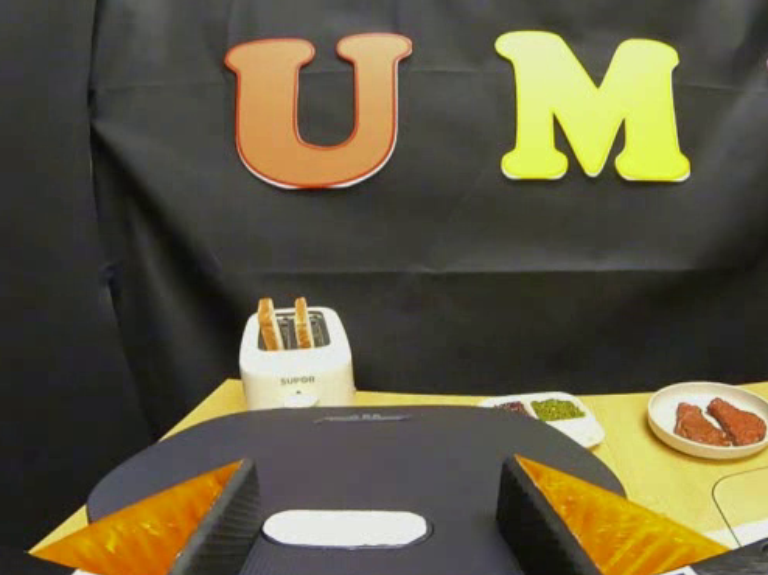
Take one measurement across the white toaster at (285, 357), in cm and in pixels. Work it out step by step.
Actual size ~ 11.9 cm
Edge pixels: (239, 359), (350, 355)
Apparent size = sqrt((350 - 239)**2 + (359 - 355)**2) = 111 px
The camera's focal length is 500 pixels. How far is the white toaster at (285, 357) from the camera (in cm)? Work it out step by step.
Depth = focal length * actual size / apparent size = 500 * 11.9 / 111 = 53.6 cm
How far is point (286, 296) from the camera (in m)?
0.838
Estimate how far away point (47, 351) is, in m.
0.686
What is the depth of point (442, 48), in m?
0.772
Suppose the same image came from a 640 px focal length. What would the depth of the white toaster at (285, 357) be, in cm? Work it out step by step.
Depth = focal length * actual size / apparent size = 640 * 11.9 / 111 = 68.6 cm
